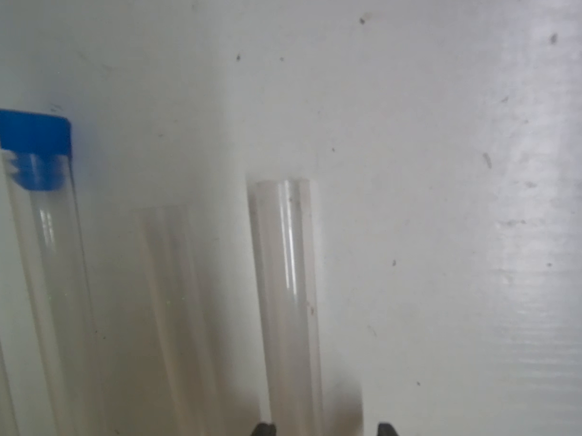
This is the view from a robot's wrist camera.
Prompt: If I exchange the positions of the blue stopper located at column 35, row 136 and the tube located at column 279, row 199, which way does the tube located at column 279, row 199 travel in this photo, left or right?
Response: left

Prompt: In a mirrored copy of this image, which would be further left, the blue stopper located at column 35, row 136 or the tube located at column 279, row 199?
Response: the tube

